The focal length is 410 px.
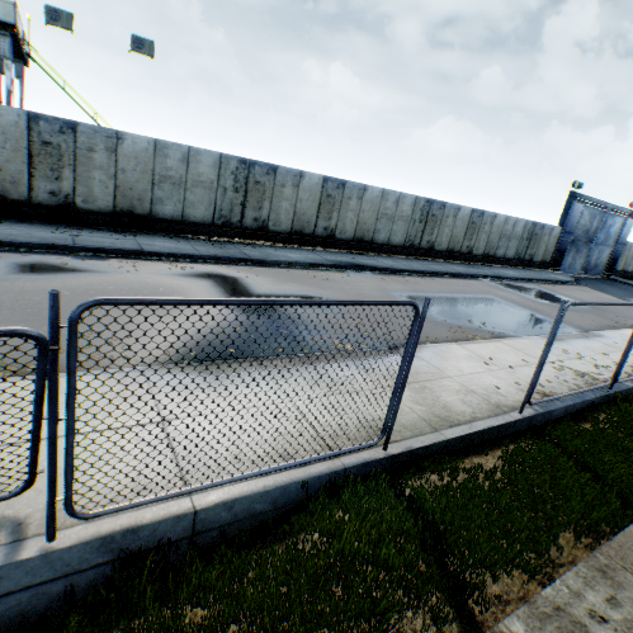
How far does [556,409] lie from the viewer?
7.94 m

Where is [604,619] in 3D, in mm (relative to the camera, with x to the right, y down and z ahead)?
(2685, 2812, 3828)

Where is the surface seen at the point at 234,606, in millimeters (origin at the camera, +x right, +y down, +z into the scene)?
(-675, 2382, 3466)

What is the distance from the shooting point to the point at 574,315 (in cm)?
1789

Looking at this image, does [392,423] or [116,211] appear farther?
[116,211]

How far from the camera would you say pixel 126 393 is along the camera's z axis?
5.70m

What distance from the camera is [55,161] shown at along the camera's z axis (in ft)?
43.9

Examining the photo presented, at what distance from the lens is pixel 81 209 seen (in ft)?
46.8

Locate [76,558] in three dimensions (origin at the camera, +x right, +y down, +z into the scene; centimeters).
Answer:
(-206, 207, 364)

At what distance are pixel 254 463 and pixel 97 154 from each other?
44.7 ft

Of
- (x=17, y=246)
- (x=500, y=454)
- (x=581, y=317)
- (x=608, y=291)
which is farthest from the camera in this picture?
(x=608, y=291)

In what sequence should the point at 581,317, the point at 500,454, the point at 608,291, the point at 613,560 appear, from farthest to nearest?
the point at 608,291, the point at 581,317, the point at 500,454, the point at 613,560

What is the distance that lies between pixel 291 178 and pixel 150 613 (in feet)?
54.7

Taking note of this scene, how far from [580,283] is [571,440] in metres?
27.5

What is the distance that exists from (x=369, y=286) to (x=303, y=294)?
377 cm

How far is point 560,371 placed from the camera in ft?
32.1

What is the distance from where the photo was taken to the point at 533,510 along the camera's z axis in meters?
5.13

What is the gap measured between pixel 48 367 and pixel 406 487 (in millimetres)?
4247

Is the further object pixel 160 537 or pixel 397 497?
pixel 397 497

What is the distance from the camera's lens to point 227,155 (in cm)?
1600

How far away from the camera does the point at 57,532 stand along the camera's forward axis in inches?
144

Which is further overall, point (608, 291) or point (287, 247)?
point (608, 291)

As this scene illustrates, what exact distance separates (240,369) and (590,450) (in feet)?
20.0
